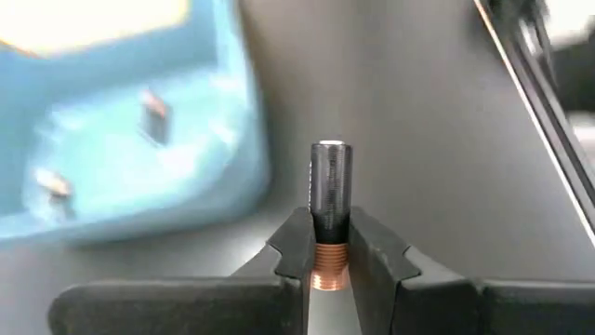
- Compute the depth of the point at 356,182 in camera coordinates. In m, please.
- approx. 0.252 m
- does the point at 122,150 exceed 0.4 m in distance from the camera
- no
- So which is further, the dark battery at pixel 329,201 or the point at 382,205?
- the point at 382,205
- I want to know how far the point at 130,116 is from the camera. In m, please.
- approx. 0.304 m
- Depth of the point at 481,154 from the viewer? In m, please.
- approx. 0.247 m
